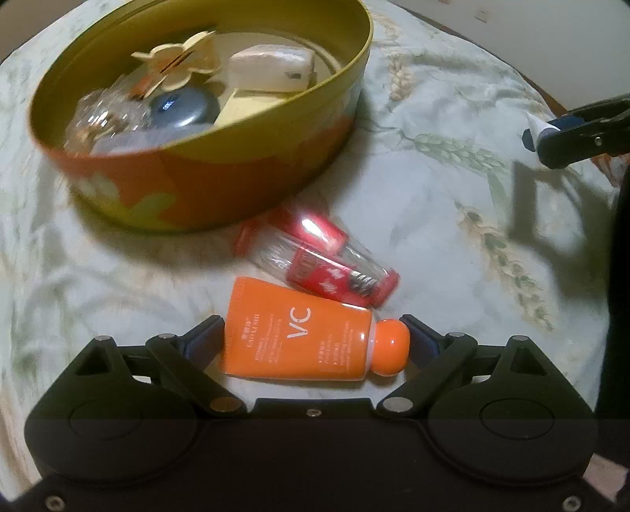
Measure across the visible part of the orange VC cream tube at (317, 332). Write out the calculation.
Actual span ≈ 3.9 cm
Edges: (308, 379), (325, 298)
Span in the image = sqrt((325 - 308)^2 + (379 - 298)^2) = 83 px
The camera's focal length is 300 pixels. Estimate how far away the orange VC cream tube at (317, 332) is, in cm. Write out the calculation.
Depth = focal length * actual span / span in the image = 300 * 3.9 / 83 = 14.1 cm
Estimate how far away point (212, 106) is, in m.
0.18
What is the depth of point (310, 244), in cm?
16.4
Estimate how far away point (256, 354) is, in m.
0.13
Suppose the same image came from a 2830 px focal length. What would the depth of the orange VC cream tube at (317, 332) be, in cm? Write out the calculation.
Depth = focal length * actual span / span in the image = 2830 * 3.9 / 83 = 133.0 cm
